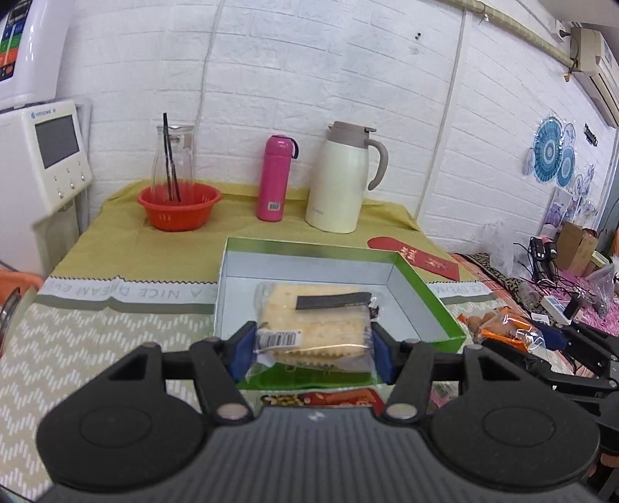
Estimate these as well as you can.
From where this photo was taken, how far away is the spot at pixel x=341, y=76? Around 61.3 cm.
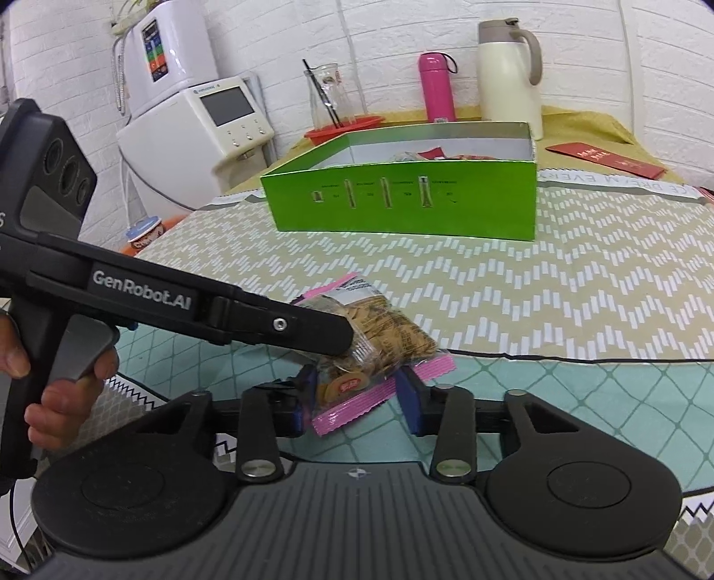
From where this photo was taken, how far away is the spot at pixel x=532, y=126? Around 53.5 cm.
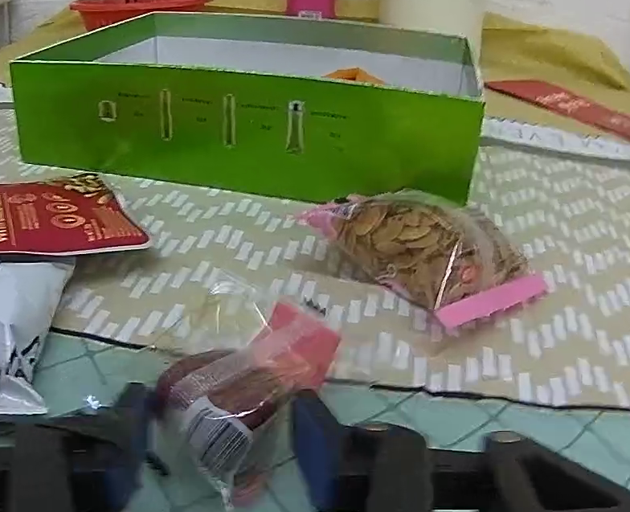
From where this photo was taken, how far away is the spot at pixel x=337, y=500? Around 9.3 cm.
